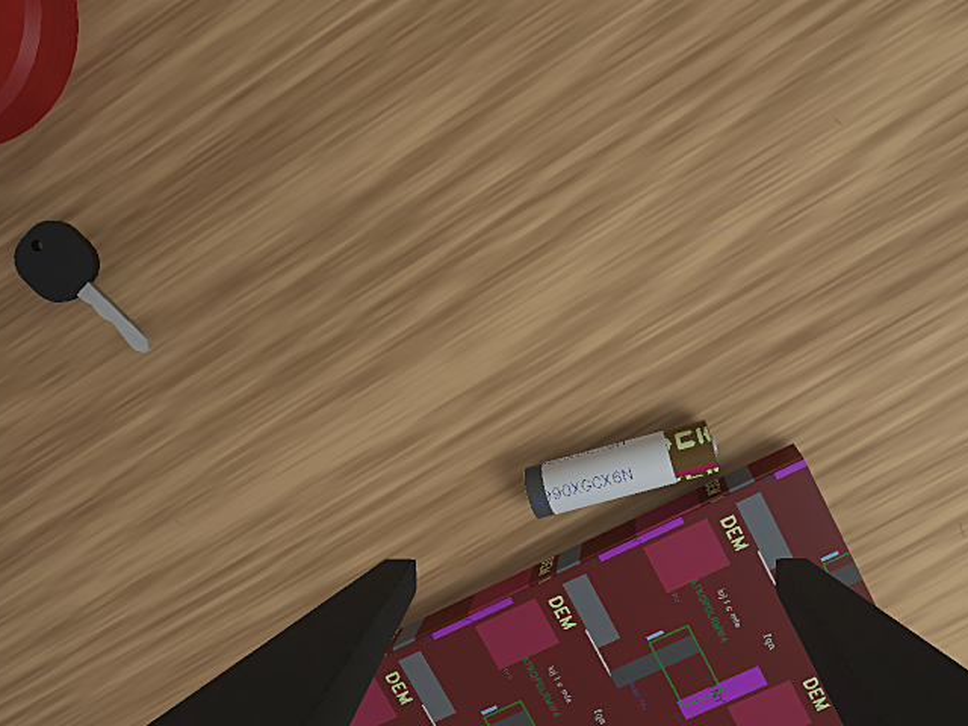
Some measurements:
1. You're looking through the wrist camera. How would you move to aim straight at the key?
left 18.3cm and up 5.6cm
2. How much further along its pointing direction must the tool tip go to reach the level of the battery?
approx. 10.8cm
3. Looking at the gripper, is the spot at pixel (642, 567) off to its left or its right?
right
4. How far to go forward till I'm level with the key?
approx. 12.8cm
